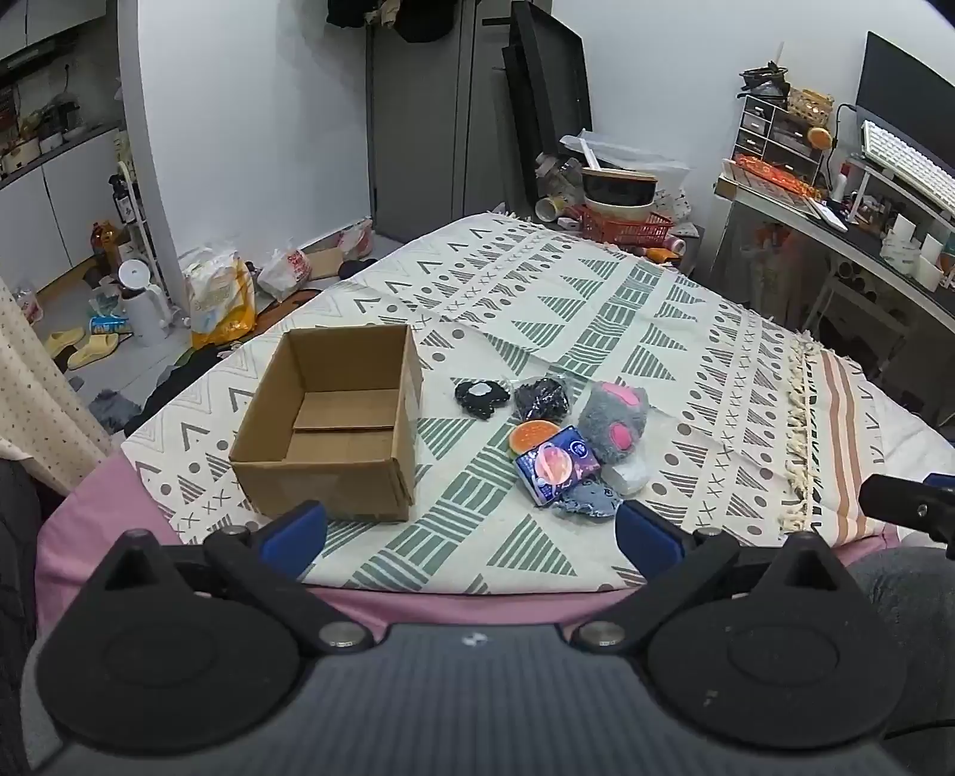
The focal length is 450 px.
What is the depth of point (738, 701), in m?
0.04
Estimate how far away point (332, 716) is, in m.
0.04
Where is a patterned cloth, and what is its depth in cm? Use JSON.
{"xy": [499, 297], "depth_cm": 68.6}
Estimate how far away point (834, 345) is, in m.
0.93
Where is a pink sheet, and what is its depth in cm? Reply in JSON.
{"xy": [111, 502], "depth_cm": 38.7}
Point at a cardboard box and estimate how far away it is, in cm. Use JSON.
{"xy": [329, 421], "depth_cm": 49.2}
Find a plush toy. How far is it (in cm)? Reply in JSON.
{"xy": [612, 424], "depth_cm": 41.0}
